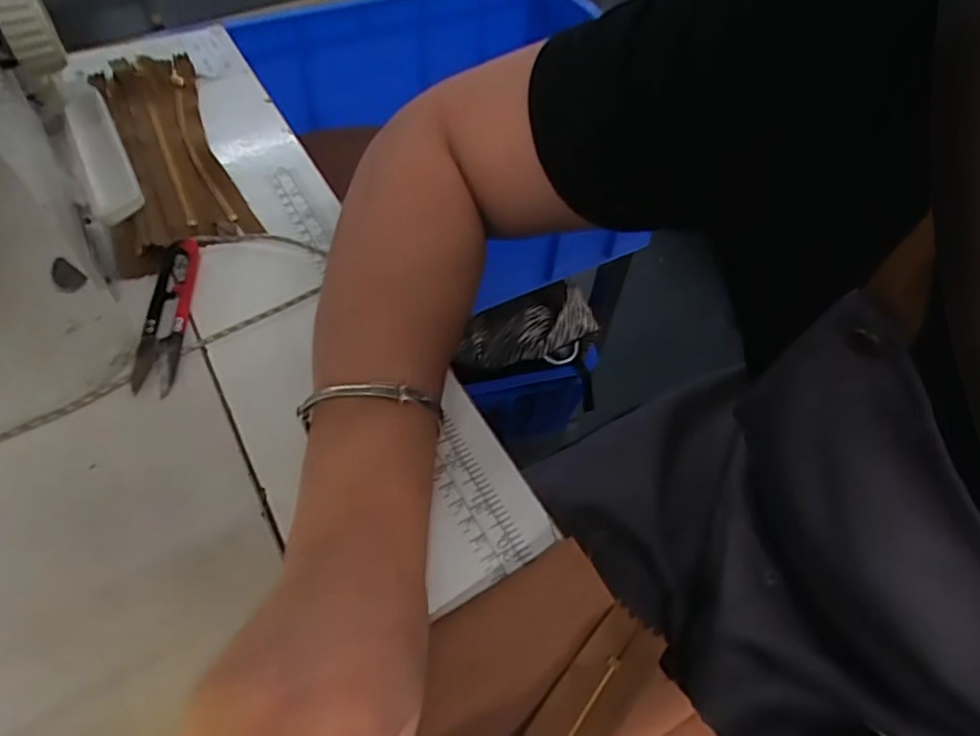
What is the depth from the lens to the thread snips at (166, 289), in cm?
34.3
